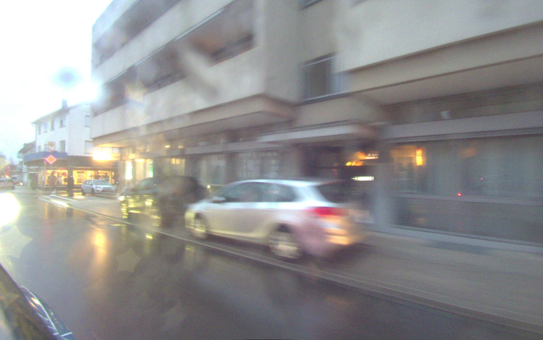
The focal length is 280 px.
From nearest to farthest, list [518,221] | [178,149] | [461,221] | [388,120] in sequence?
[518,221] < [461,221] < [388,120] < [178,149]

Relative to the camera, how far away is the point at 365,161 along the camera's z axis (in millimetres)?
8200

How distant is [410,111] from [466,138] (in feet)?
4.63

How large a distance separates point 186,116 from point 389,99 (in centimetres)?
712

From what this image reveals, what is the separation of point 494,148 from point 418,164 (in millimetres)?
1427

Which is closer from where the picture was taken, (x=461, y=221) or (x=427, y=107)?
(x=461, y=221)

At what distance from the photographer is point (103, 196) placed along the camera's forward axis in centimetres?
2204

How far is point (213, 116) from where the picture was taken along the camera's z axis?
9.40m

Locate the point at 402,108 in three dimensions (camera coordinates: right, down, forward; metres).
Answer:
(3.38, -1.48, 7.05)

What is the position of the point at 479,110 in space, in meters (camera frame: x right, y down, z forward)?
(4.49, -1.20, 5.98)

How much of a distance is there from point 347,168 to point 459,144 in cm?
311

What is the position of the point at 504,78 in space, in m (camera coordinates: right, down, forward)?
(4.41, -1.64, 5.25)

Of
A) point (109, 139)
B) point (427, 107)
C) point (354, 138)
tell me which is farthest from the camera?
point (109, 139)

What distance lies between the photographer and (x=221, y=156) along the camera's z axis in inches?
485

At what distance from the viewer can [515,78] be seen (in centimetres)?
523

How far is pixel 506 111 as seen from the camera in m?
5.50

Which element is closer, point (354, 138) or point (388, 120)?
point (388, 120)

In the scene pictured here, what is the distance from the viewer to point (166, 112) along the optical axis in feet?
37.4

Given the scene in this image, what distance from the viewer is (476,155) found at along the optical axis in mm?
5940

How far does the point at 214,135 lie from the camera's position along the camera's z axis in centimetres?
1269

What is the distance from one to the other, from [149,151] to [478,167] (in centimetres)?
1606

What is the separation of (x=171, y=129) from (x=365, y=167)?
7586mm

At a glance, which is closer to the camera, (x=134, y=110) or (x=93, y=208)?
(x=134, y=110)
